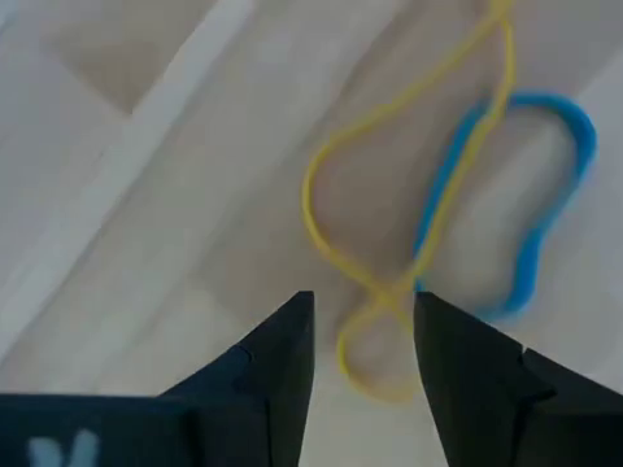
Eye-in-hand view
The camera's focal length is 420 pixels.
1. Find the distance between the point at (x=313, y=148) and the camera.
Around 12.2 cm
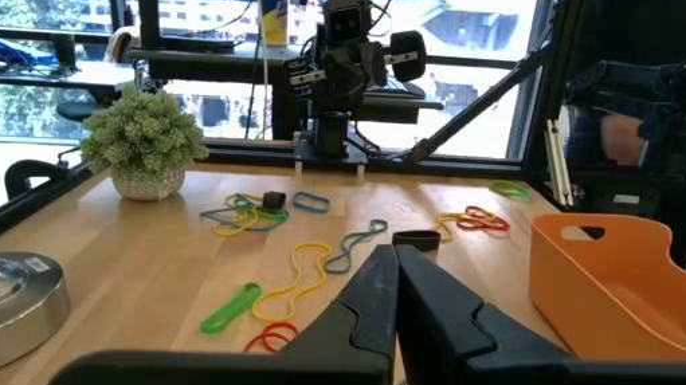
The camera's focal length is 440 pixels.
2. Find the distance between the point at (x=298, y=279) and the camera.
Around 42.9 cm
